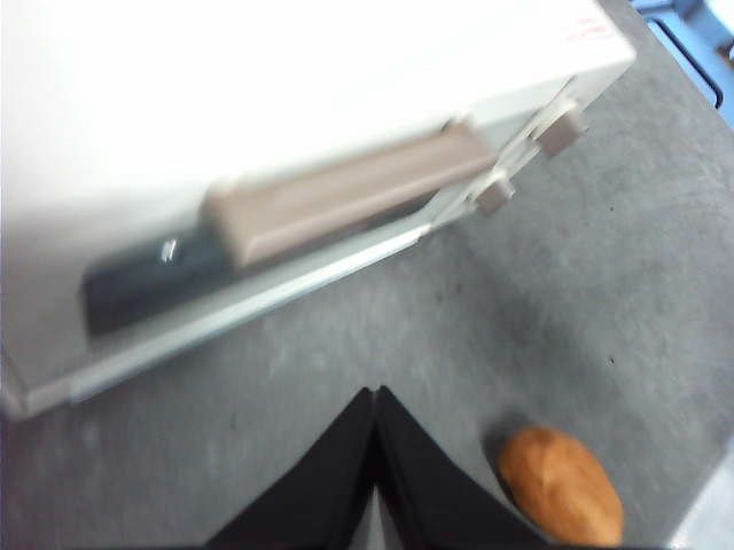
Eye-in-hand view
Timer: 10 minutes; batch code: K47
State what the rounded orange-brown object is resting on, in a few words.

the dark grey surface

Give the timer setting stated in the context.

10 minutes

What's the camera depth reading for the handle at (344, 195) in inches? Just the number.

8.0

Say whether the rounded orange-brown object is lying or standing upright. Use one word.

lying

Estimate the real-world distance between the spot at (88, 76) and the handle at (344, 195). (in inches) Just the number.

3.6

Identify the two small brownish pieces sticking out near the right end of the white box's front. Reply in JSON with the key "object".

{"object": "knobs"}

